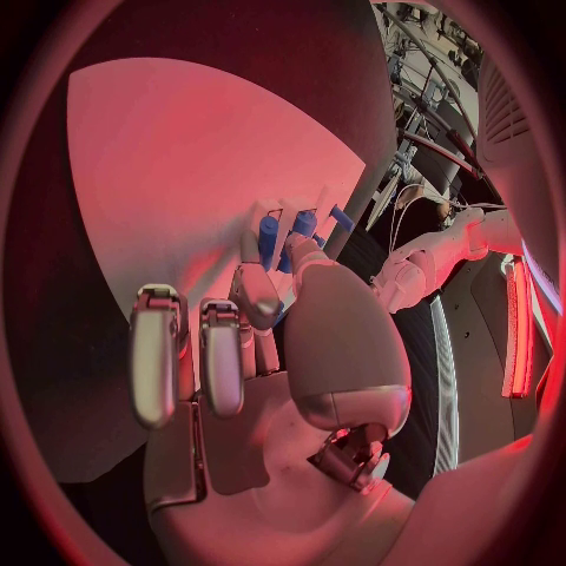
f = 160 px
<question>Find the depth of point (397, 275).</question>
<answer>29.2 centimetres</answer>
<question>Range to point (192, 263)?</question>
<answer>10.5 centimetres</answer>
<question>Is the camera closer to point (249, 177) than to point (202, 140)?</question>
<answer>no</answer>
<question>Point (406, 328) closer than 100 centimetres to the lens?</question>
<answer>no</answer>
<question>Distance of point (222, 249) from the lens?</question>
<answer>12.2 centimetres</answer>
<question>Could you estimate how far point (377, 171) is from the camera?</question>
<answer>38.5 centimetres</answer>
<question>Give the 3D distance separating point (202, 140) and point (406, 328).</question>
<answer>217.8 centimetres</answer>
